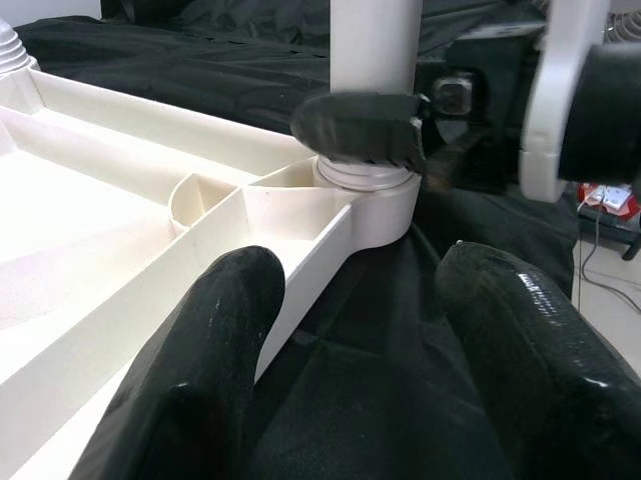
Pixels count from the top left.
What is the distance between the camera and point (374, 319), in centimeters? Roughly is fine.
19 centimeters.
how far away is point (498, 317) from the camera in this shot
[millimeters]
71 millimeters.
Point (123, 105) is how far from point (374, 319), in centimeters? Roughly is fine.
22 centimeters.
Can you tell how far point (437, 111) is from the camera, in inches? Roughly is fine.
5 inches.
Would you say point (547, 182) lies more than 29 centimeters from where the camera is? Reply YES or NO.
NO.
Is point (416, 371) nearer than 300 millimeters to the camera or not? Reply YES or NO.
YES.
